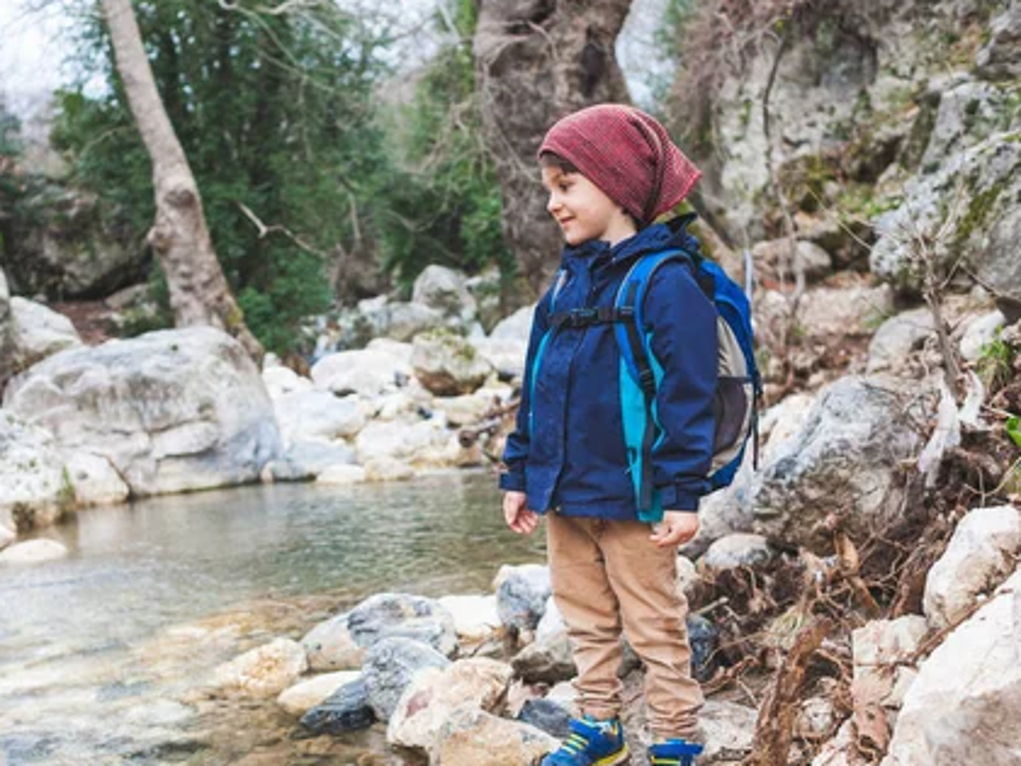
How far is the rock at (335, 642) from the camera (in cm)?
368.8
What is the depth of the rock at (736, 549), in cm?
321.0
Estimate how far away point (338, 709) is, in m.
3.041
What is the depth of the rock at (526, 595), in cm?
365.2
